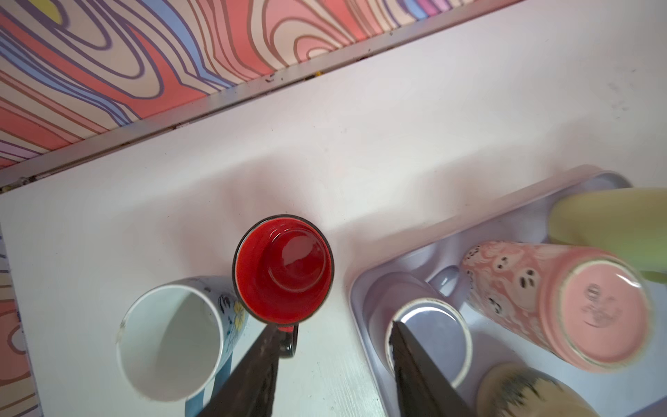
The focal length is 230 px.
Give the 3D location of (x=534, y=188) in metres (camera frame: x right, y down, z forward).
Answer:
(0.257, -0.020, 0.302)

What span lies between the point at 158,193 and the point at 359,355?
310 millimetres

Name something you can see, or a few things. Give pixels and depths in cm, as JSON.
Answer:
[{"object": "red mug", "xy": [283, 268], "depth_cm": 28.2}]

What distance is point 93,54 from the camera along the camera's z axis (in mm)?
227

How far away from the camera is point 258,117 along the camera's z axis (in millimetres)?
306

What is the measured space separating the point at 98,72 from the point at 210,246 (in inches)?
8.10

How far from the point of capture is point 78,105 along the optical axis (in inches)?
10.57

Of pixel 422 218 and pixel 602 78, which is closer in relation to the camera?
pixel 422 218

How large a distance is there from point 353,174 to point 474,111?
0.592ft

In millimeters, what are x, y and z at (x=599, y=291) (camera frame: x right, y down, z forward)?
(199, 61, 176)

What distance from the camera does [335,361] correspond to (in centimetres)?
27.5

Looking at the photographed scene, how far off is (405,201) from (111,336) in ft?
1.258

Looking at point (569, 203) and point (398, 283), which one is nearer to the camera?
point (398, 283)

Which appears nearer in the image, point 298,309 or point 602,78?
point 298,309

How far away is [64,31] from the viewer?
0.203 m

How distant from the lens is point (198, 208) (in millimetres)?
292

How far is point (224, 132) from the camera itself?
0.303m

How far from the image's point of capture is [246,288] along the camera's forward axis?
8.17 inches
